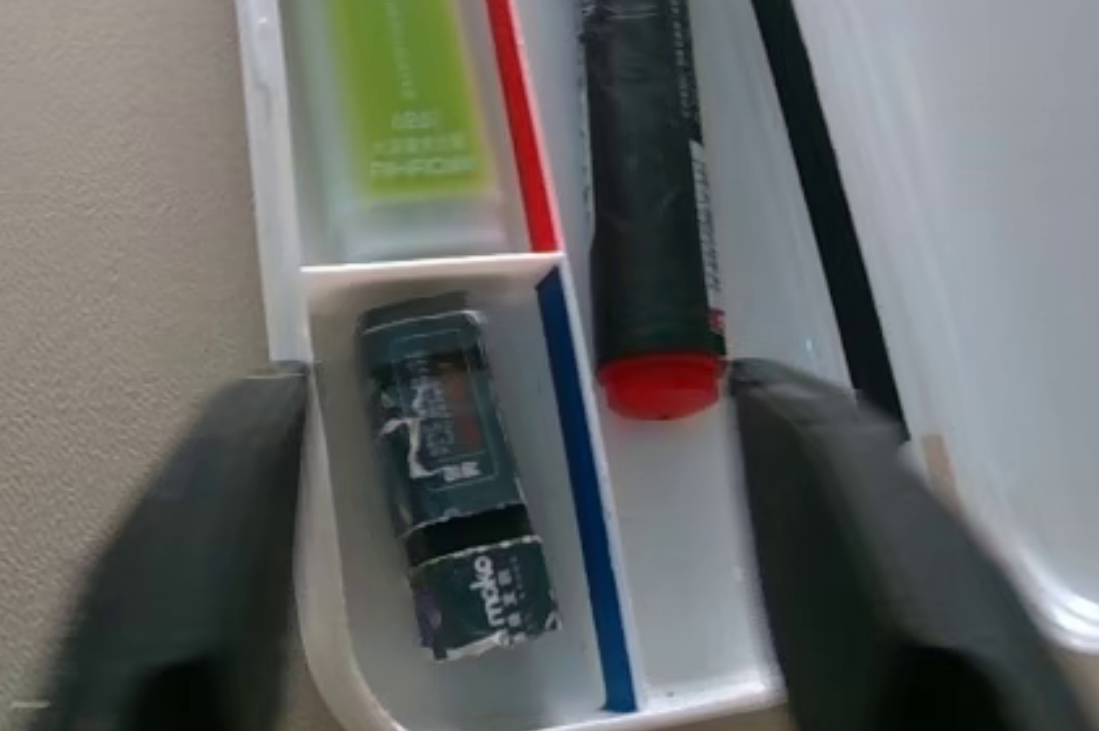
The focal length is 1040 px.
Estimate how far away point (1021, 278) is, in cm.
13.7
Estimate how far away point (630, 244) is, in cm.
14.9
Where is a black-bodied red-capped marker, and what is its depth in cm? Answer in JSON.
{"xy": [659, 348], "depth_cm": 14.4}
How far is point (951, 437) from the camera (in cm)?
14.4
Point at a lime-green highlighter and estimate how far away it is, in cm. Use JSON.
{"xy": [387, 113], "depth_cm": 14.8}
